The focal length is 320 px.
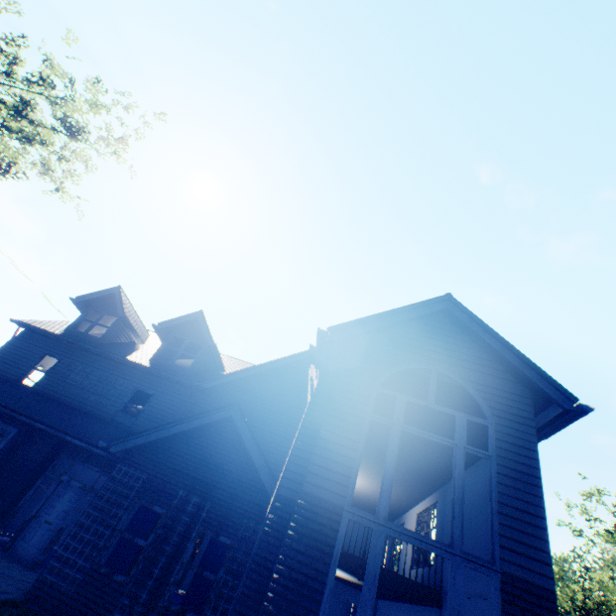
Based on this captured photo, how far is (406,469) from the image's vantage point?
11.8 m

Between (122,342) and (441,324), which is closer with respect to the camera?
(441,324)

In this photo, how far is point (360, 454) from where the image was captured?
20.1 feet

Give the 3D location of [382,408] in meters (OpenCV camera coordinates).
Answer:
(2.15, 2.92, 9.13)

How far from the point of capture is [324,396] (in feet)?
26.5

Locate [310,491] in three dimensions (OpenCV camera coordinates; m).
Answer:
(0.05, 3.30, 5.64)

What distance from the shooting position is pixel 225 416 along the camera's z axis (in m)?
9.71

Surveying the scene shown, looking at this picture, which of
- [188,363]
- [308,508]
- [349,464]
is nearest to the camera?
[308,508]

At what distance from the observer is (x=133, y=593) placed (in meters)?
7.39

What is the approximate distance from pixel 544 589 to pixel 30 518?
46.4 feet

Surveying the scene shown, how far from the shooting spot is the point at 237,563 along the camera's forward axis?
776 cm

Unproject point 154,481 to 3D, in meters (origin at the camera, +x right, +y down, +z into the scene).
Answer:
(-4.35, 4.94, 8.95)

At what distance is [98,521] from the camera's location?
8284 mm

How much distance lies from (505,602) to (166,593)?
7209 millimetres

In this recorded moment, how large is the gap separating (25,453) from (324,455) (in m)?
12.5

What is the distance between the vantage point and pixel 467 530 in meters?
8.89

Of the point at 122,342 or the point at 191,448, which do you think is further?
the point at 122,342

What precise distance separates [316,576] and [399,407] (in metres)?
3.29

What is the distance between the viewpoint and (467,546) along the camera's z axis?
8634 millimetres

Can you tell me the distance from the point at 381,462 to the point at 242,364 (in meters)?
10.2

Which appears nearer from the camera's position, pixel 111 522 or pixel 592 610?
pixel 111 522

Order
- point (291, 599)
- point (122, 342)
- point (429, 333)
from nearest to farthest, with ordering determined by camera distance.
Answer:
point (291, 599) → point (429, 333) → point (122, 342)

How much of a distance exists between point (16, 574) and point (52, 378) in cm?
744
